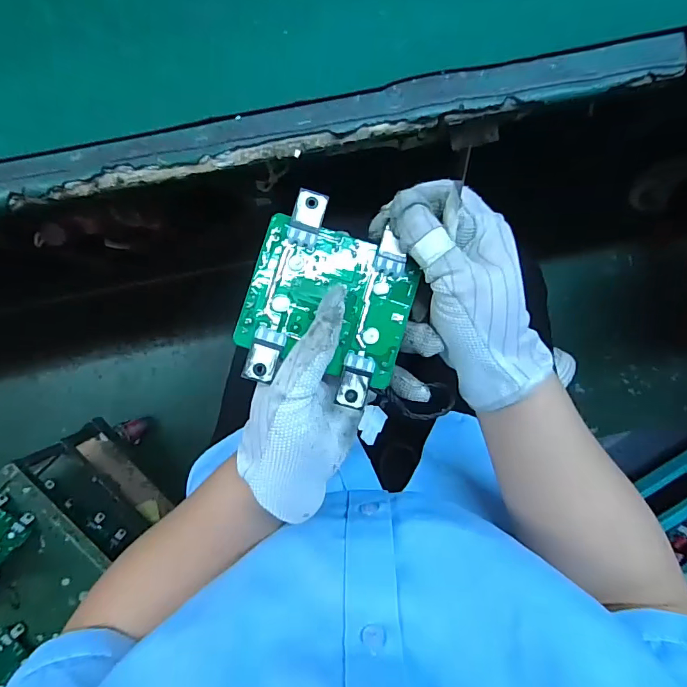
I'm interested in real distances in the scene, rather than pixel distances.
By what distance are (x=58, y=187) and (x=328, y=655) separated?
0.347 metres

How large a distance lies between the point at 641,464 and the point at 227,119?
1236 mm

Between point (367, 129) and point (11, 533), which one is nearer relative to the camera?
point (367, 129)

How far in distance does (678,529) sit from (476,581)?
88.0 cm

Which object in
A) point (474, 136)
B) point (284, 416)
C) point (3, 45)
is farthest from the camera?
point (474, 136)

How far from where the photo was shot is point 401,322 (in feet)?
0.786

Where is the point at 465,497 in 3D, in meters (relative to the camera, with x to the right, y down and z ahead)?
(0.102, 0.129, 0.375)

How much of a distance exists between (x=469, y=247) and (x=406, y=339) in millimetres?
59

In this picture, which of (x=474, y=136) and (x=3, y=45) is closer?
(x=3, y=45)

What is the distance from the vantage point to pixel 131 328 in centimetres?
101.7

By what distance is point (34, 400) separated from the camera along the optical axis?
1.067 m

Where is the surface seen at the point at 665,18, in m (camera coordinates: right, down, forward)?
(0.238, -0.240, 0.330)

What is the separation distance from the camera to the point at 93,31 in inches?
12.56

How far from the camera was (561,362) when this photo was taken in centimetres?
72.3

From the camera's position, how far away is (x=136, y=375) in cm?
104.8

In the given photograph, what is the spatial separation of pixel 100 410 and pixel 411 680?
1057 mm

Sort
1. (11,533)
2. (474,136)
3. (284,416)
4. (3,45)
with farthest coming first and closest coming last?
(11,533) → (474,136) → (3,45) → (284,416)

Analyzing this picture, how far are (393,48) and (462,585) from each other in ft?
1.174

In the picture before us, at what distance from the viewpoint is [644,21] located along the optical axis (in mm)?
331

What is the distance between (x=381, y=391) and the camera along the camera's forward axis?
0.262m

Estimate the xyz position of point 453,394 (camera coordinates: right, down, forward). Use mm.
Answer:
(69, 32, 282)

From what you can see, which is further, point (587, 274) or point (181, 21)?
point (587, 274)

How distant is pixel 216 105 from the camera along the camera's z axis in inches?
12.55
